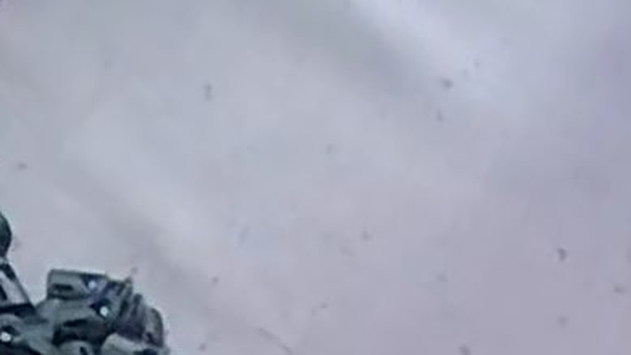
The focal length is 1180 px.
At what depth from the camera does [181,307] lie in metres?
0.380

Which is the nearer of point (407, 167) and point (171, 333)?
point (171, 333)

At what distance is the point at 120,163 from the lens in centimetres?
41.4

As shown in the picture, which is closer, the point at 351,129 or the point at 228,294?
the point at 228,294

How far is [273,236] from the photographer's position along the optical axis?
40.1cm

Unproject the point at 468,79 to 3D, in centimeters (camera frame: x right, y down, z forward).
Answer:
(5.8, -3.7, 44.6)

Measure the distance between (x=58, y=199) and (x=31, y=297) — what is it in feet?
0.139

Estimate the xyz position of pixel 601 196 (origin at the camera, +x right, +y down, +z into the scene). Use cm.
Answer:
(10.1, 0.7, 42.1)

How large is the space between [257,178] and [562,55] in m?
0.132

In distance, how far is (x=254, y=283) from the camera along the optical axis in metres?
0.390

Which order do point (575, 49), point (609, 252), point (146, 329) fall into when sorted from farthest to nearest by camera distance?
point (575, 49) → point (609, 252) → point (146, 329)

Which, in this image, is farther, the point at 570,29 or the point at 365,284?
the point at 570,29

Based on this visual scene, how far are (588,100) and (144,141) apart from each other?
165 millimetres

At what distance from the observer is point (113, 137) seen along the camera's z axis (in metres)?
0.420

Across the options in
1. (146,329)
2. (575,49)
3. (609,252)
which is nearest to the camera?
(146,329)

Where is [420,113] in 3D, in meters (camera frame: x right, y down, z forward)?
(0.038, -0.023, 0.434)

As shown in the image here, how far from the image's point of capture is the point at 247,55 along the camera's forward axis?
0.447 metres

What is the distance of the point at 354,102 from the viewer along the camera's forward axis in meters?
0.434

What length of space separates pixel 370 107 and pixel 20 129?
0.127m

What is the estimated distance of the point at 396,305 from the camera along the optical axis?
0.387m

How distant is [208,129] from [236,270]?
0.059m

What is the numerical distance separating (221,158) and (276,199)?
2.6cm

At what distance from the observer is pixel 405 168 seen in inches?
16.54
